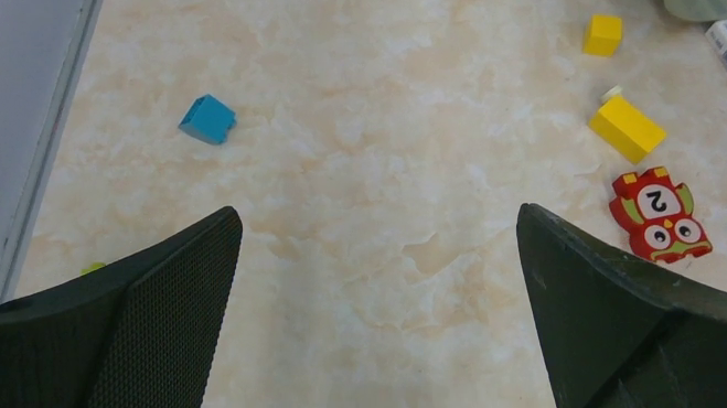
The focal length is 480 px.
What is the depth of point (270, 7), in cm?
47.8
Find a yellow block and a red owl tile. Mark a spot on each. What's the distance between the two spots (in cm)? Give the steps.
Yellow block: pixel (626, 128), depth ≈ 37.3 cm
Red owl tile: pixel (660, 214), depth ≈ 34.8 cm
Difference in the image plane ≈ 6.6 cm
Depth difference = 37.3 − 34.8 = 2.5 cm
Total distance = √(difference in the image plane² + depth difference²) = √(6.6² + 2.5²) = 7.1 cm
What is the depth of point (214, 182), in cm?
39.9
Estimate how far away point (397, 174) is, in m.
0.393
